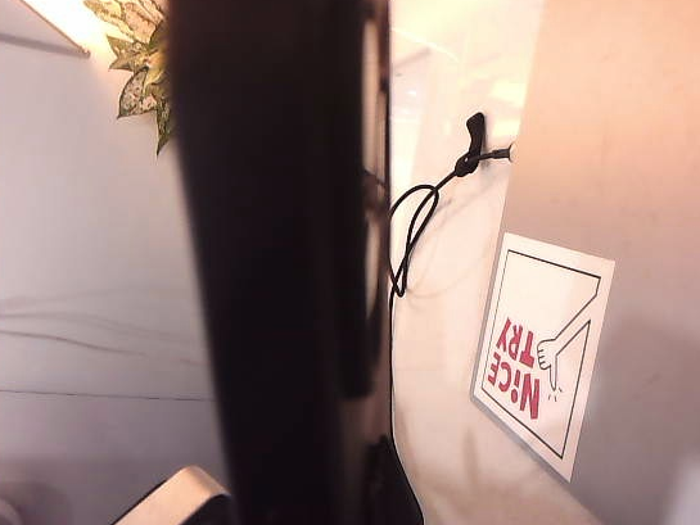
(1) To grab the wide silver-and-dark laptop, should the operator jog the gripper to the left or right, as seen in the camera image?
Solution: right
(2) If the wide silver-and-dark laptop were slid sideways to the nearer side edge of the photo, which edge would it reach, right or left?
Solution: right
